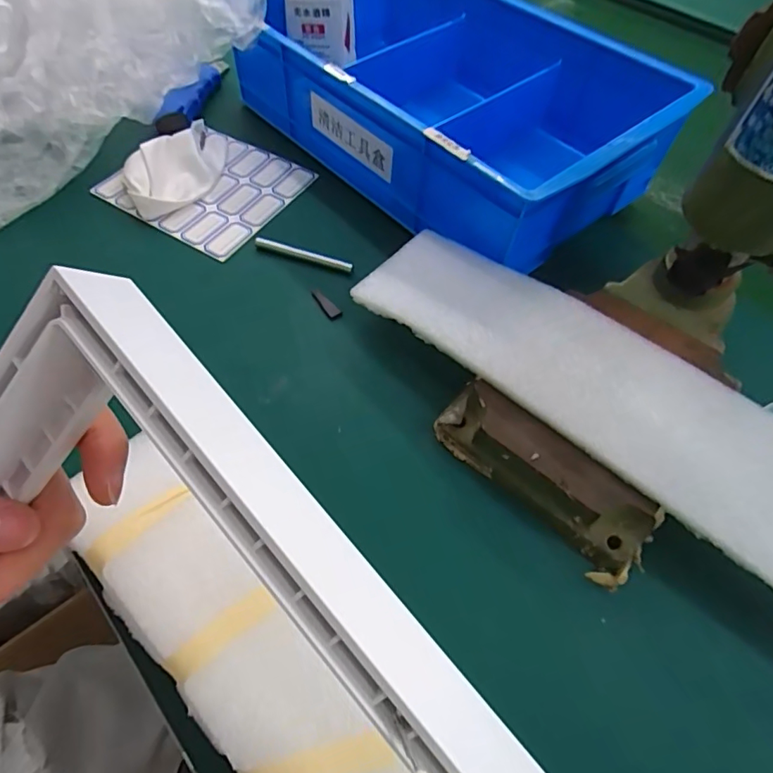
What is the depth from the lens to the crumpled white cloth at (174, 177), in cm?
42.9
